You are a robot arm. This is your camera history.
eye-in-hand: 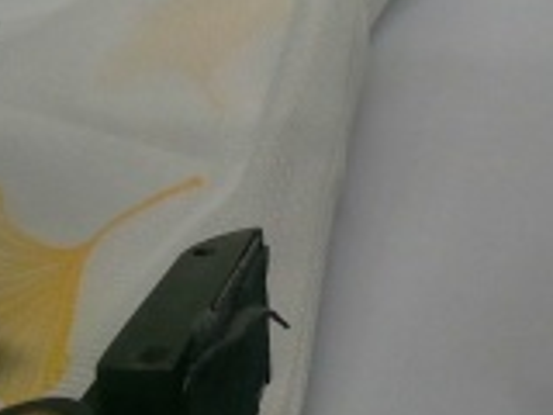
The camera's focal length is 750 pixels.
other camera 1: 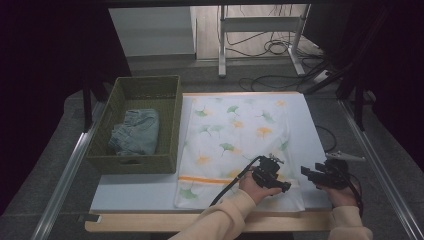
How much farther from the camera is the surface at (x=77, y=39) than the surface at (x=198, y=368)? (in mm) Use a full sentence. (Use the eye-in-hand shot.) The front-to-back separation from the surface at (x=198, y=368) back to the surface at (x=77, y=39) is 142 millimetres.
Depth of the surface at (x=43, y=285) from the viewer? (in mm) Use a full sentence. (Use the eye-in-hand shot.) From where the picture was taken, the surface at (x=43, y=285) is about 175 millimetres away.
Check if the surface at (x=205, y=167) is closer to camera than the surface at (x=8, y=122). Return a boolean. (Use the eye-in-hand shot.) True
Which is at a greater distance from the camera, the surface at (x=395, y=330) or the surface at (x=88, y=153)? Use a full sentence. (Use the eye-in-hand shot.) In terms of distance to the camera, between the surface at (x=395, y=330) and the surface at (x=88, y=153) the larger belongs to the surface at (x=88, y=153).
